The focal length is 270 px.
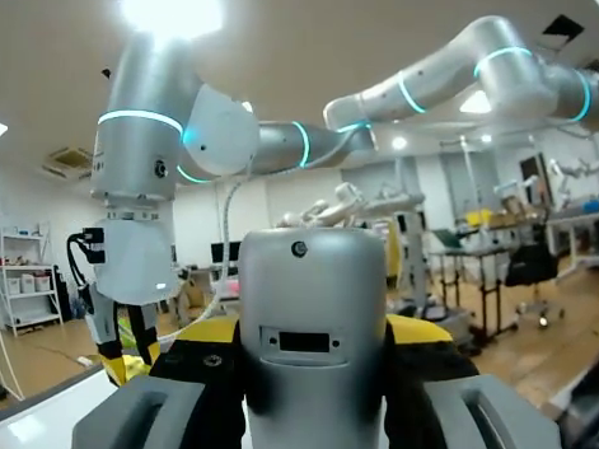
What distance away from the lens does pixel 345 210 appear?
1424 mm

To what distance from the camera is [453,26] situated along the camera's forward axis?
1.645m

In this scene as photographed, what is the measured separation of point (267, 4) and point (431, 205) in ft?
14.461

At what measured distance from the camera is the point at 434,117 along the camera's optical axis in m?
3.628

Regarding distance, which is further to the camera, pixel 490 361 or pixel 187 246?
pixel 187 246

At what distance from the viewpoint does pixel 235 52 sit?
1.965 m

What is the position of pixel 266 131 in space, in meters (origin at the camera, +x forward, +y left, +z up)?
(0.433, 0.057, 0.155)

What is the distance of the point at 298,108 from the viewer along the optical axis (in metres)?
3.118

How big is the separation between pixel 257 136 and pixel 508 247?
1.981 m

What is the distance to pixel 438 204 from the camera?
463.1 cm

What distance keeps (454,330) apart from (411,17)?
2.494m

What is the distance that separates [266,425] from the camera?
75mm

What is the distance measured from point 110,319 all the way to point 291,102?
3.148 metres

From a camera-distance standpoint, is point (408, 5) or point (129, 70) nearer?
point (129, 70)

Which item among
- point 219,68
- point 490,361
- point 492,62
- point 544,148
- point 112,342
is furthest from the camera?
point 544,148

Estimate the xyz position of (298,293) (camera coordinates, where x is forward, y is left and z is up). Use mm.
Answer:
(75, 1, -19)

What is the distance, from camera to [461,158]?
4.302m

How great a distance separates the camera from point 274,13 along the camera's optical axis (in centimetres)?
157.3

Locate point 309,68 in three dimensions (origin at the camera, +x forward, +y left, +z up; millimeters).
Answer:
(2332, -80, 1532)

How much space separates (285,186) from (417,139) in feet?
8.429

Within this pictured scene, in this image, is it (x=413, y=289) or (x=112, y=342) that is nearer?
(x=112, y=342)

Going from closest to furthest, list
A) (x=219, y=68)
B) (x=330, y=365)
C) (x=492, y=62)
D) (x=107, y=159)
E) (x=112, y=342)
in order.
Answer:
(x=330, y=365) → (x=107, y=159) → (x=112, y=342) → (x=492, y=62) → (x=219, y=68)

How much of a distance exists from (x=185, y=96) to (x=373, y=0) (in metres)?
2.098
